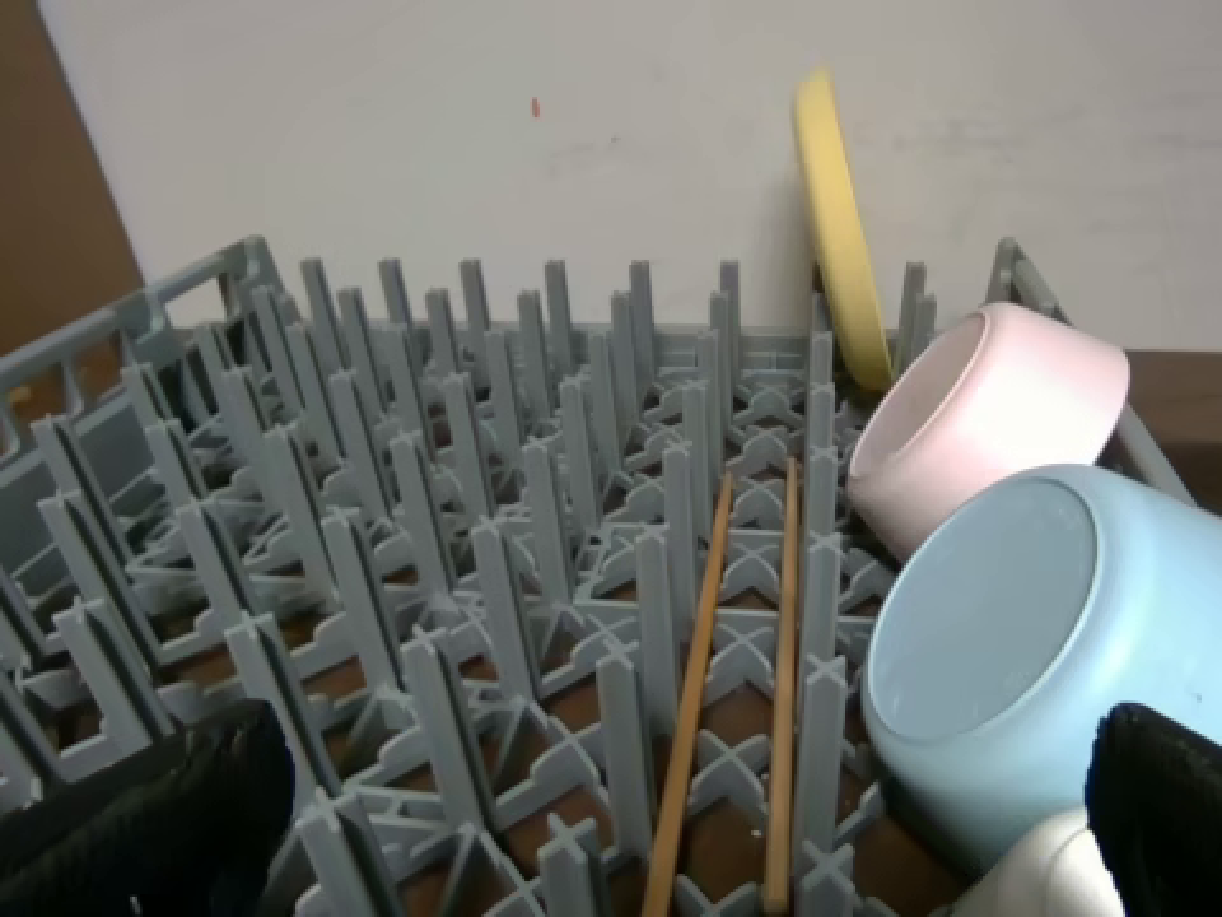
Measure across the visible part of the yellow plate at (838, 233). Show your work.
Physical span: about 16.0 cm
Opposite edges: (805, 82), (873, 388)
Span in pixels = sqrt((873 - 805)^2 + (388 - 82)^2) = 313 px
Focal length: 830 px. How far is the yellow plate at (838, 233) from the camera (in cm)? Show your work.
Distance from the camera = focal length * physical span / span in pixels = 830 * 16.0 / 313 = 42.4 cm
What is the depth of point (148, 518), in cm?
41.7
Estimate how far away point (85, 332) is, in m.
0.417
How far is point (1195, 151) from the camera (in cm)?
51.3
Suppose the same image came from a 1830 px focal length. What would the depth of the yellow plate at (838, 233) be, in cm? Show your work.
Distance from the camera = focal length * physical span / span in pixels = 1830 * 16.0 / 313 = 93.5 cm
